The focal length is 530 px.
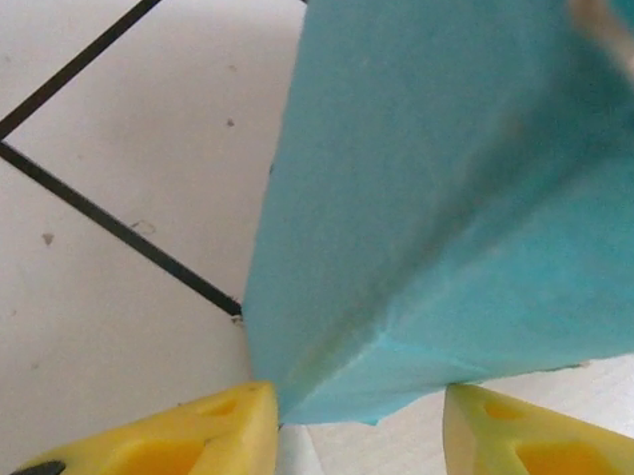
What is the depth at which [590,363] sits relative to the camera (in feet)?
0.538

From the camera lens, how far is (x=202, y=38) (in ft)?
0.536

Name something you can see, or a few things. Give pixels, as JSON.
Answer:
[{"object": "paper box", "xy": [462, 162]}]

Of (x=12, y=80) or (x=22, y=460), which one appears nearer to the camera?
(x=22, y=460)

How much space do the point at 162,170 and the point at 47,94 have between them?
37 mm

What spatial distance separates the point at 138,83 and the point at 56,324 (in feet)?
0.230

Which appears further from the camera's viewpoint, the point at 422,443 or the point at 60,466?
the point at 422,443

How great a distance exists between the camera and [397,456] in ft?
0.464

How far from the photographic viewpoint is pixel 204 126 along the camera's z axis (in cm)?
15.5

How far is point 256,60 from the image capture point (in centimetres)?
16.6

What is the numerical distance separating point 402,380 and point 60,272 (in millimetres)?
91

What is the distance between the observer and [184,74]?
15.9 cm

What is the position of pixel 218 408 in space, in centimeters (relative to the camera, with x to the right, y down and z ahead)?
(-1.5, 2.6, 8.3)

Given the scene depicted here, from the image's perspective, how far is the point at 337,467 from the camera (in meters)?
0.137

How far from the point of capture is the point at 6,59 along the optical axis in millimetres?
147

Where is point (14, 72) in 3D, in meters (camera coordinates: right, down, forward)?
(-0.082, -0.045, 0.146)

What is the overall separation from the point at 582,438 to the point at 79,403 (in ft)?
0.357

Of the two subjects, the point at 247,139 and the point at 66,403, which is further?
the point at 247,139
